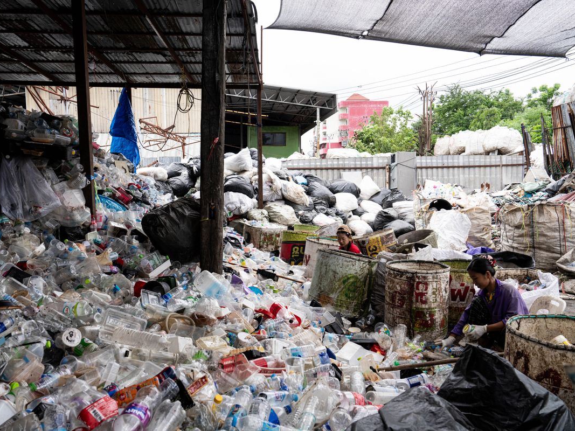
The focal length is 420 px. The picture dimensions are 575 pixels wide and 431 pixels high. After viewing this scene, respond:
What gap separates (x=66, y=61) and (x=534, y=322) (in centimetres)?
778

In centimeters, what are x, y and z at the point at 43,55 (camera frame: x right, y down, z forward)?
(-414, -271, 703)

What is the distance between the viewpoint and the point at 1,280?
3153mm

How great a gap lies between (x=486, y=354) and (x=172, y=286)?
101 inches

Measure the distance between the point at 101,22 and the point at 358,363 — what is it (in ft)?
18.0

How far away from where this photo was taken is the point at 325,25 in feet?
24.1

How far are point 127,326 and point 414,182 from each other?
12.9 m

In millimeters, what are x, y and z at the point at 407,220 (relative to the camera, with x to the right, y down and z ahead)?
(2713, 116, 9630)

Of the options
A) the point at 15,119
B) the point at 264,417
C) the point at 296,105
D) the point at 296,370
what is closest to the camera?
the point at 264,417

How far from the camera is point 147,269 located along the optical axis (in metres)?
4.16

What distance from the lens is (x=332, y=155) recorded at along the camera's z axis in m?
16.6

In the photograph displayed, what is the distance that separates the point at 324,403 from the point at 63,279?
252 centimetres

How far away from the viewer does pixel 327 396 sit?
2423 millimetres

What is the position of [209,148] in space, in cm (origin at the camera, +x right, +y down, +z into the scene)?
(-75, -63, 399)

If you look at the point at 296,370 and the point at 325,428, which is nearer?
the point at 325,428

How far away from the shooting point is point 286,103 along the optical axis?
17.0 meters

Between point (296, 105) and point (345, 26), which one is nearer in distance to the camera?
point (345, 26)

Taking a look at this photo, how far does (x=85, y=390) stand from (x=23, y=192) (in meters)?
3.06

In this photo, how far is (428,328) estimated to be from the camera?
379 cm

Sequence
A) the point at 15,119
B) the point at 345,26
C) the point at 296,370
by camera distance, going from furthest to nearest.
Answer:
the point at 345,26 > the point at 15,119 > the point at 296,370

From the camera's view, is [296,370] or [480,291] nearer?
[296,370]

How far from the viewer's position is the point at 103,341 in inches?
105

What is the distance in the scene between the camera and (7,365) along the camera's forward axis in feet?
7.07
